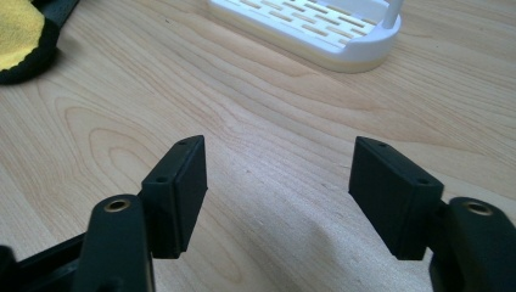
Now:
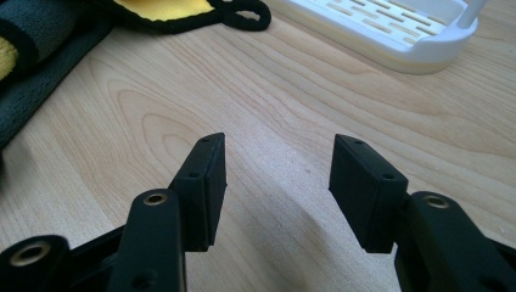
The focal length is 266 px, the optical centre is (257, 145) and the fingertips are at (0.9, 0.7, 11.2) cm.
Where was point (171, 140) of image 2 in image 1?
[117, 153]
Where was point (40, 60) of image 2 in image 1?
out of view
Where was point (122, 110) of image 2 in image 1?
[69, 126]
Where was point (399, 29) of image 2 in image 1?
[335, 32]
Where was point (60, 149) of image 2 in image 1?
[4, 170]
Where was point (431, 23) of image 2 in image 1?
[364, 25]
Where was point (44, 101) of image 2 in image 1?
out of view
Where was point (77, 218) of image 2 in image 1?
[19, 237]
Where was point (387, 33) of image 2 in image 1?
[324, 36]
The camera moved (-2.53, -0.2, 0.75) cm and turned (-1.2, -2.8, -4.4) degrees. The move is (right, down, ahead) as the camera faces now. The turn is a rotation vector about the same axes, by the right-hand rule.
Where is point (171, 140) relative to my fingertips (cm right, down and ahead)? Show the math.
In image 1: (117, 153)
Lens distortion: small
Corrected for the turn = (117, 153) rotated by (1.2, 2.8, 4.4) degrees = (133, 137)
Parallax in x = 133 - 171 = -38 px
Pixels from centre = 133 - 257 = -124 px
Depth = (focal length · move right - pixels from centre · move ahead) / parallax = (266 · (-2.53) - (-124) · 0.75) / (-38) = (-672.98 - (-93)) / (-38) = -579.98 / (-38) = 15.3 cm
Right of the camera = (x - centre x) · depth / focal length = (171 - 257) · 15.3 / 266 = -4.9 cm
Down from the camera = (y - centre y) · depth / focal length = (140 - 145) · 15.3 / 266 = -0.3 cm
Offset = (right, down, depth) - fingertips = (-4.9, -0.3, 15.3) - (0.9, 0.7, 11.2) = (-5.8, -1.0, 4.1) cm
If I closed now, would that point be between the fingertips? no
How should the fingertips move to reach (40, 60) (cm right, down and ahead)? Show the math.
In image 1: out of view, so can't triangulate
Estimated depth ≈ 16.4 cm
Right of the camera = (x - centre x) · depth / focal length = (40 - 257) · 16.4 / 266 = -13.4 cm
Down from the camera = (y - centre y) · depth / focal length = (60 - 145) · 16.4 / 266 = -5.2 cm
Offset = (right, down, depth) - fingertips = (-13.4, -5.2, 16.4) - (0.9, 0.7, 11.2) = (-14.3, -5.9, 5.2) cm
If I closed now, would that point be between the fingertips? no
